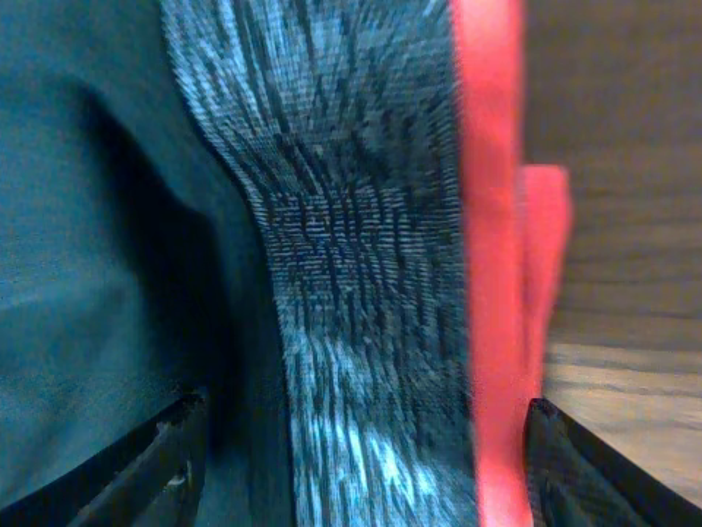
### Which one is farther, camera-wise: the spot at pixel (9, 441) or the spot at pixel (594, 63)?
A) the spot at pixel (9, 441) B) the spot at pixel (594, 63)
A

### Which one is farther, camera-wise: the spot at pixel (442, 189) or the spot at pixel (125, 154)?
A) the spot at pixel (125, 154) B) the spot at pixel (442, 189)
A

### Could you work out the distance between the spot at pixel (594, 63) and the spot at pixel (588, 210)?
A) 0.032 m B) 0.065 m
A

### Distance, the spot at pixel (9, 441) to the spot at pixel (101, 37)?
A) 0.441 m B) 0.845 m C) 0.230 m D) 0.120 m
D

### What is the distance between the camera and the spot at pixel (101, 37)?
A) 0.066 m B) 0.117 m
B

